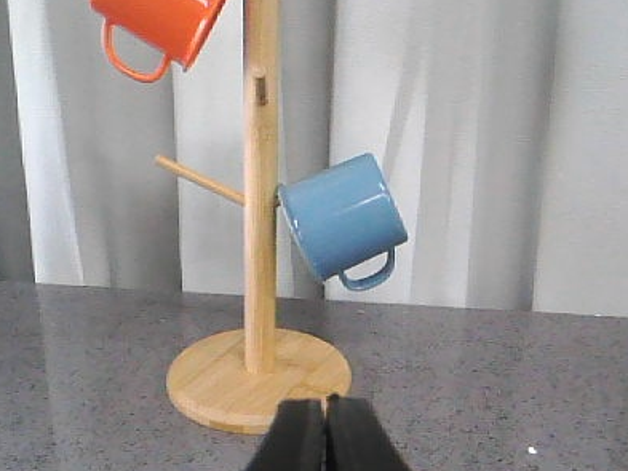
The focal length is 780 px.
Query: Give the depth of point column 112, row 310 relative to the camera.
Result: Around 66.9cm.
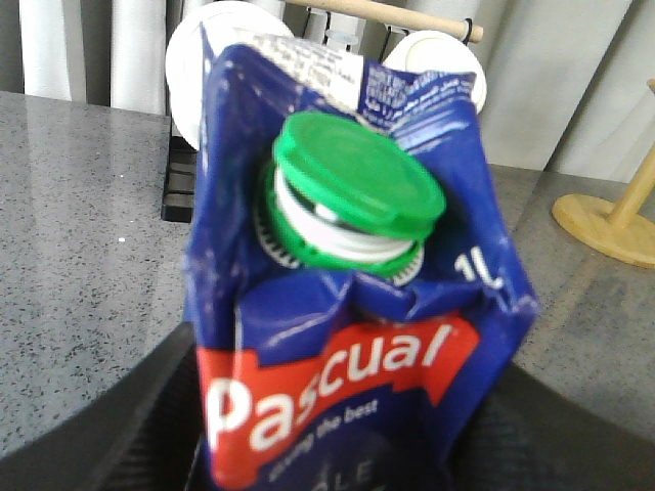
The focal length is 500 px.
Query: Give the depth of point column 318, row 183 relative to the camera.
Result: Around 6.8cm.
